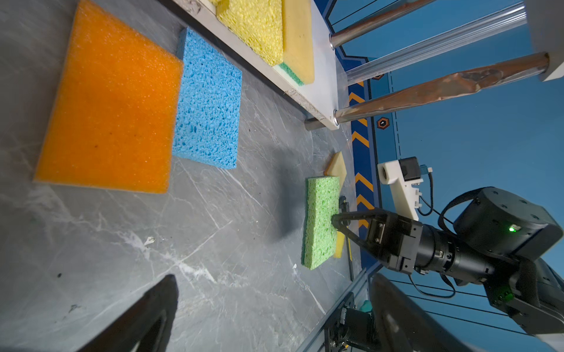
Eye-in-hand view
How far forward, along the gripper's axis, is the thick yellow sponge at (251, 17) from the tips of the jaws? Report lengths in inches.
Approximately 5.9 inches

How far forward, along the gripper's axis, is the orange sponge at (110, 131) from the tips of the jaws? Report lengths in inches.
Approximately 2.8 inches

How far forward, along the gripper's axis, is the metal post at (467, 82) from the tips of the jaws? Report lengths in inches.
Approximately 9.7 inches

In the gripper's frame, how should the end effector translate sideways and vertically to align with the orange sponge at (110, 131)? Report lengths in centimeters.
Left: 10.9 centimeters and up: 5.1 centimeters

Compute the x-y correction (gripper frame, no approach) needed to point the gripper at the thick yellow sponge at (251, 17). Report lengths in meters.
Left: 0.017 meters and up: 0.124 meters

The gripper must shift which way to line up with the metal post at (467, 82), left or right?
Right

